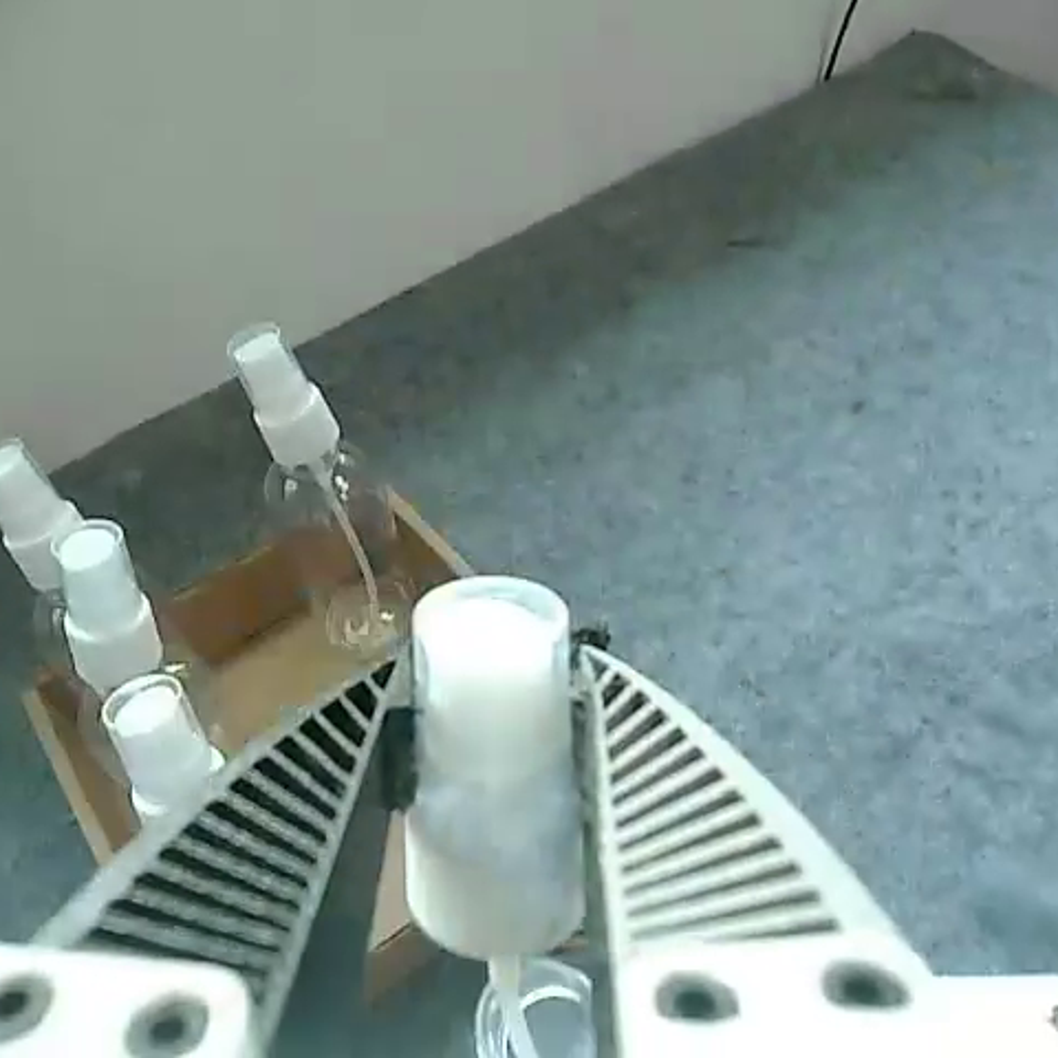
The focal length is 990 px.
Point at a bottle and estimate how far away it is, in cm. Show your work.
Position in the image: (331, 508)
Edge pixels: (269, 507), (370, 470)
Apparent span = sqrt((370 - 269)^2 + (507 - 470)^2) = 108 px
Real span: about 3.6 cm
Distance = focal length * real span / apparent span = 990 * 3.6 / 108 = 33.0 cm
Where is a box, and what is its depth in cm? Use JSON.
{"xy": [243, 616], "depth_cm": 38.9}
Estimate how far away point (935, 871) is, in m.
0.309
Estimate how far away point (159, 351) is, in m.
0.482
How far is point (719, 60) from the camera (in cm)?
58.7
